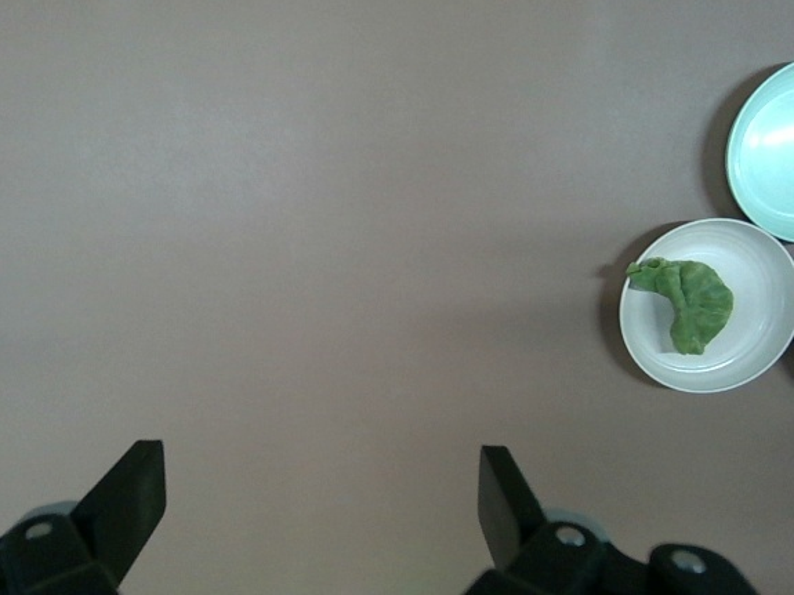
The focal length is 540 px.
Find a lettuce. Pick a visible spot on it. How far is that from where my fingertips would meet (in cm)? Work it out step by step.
Where the fingertips would meet: pixel (322, 471), depth ≈ 16.4 cm
Lettuce: pixel (686, 298), depth ≈ 58.8 cm
Ahead = object depth - fingertip depth = 58.8 - 16.4 = 42.4 cm
Right of the fingertips ≈ 37.6 cm
Down from the fingertips ≈ -3.0 cm
Distance = √(ahead² + right² + down²) = √(42.4² + 37.6² + (-3.0)²) = 56.7 cm
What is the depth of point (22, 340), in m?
0.644
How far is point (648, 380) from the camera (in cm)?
62.6
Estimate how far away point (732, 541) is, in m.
0.650
